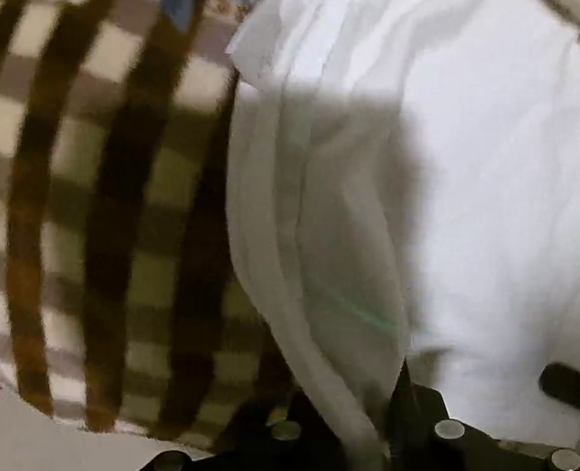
(1) Find the depth of the spot at pixel (210, 32). Roughly is fine. Answer in a sentence.
Solution: In camera coordinates, the spot at pixel (210, 32) has a depth of 105 mm.
(2) Work out which of the spot at pixel (509, 25) and the spot at pixel (379, 379) is closer to the camera. Answer in a sentence.
Solution: Between the spot at pixel (509, 25) and the spot at pixel (379, 379), the one more in the foreground is the spot at pixel (379, 379).
(3) In this image, which is closer: the spot at pixel (488, 33) or the spot at pixel (300, 118)? Answer in a sentence.
Solution: Of the spot at pixel (488, 33) and the spot at pixel (300, 118), the shallower in depth is the spot at pixel (300, 118).
(4) How far apart are the spot at pixel (308, 366) and the spot at pixel (300, 118) in real space, point to point? Roughly is fine. Answer in a sentence.
Solution: From the spot at pixel (308, 366) to the spot at pixel (300, 118) it is 72 mm.
(5) The spot at pixel (308, 366) is how far from the camera? Roughly is fine. Answer in a sentence.
Solution: From the lens, the spot at pixel (308, 366) is about 94 mm away.
